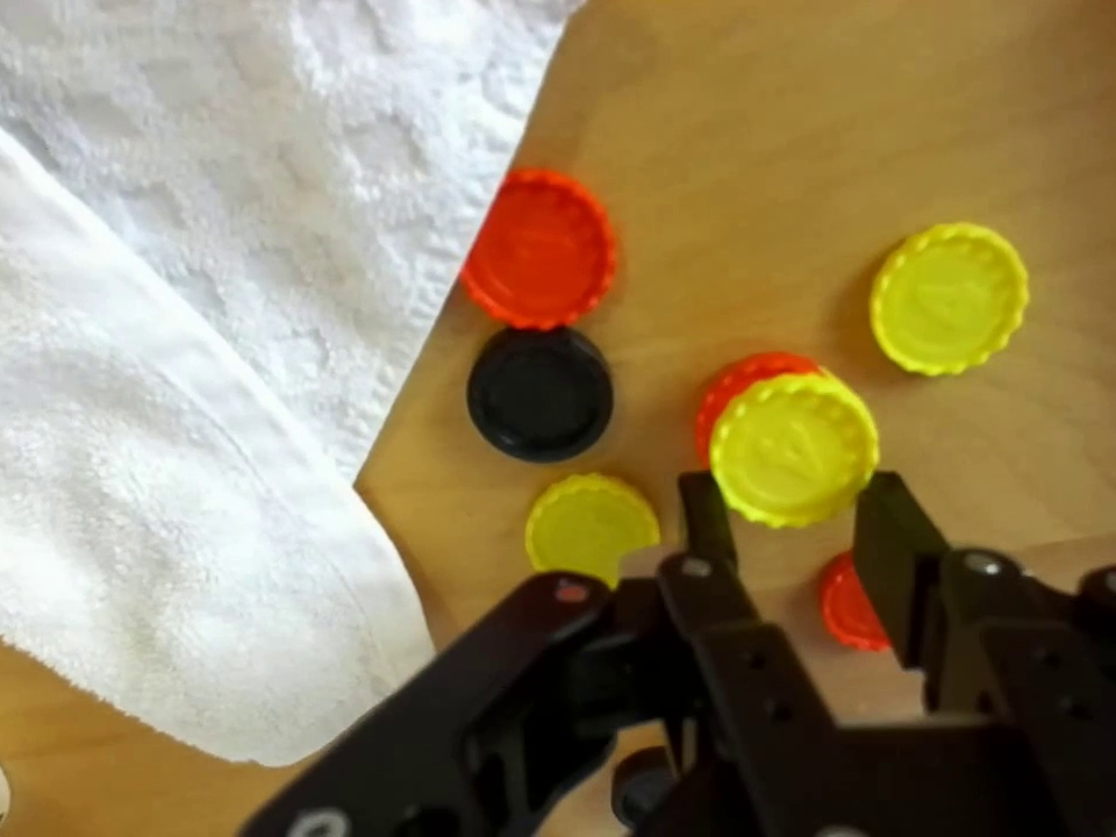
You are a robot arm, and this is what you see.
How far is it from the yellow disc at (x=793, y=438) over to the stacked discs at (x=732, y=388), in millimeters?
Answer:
Roughly 18 millimeters in a straight line.
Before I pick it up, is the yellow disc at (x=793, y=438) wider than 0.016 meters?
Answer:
Yes
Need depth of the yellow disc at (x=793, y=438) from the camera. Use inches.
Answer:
6.4 inches.
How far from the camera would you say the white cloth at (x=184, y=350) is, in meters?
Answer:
Around 0.168 meters.
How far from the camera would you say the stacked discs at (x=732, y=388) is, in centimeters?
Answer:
Looks like 17.4 centimeters.
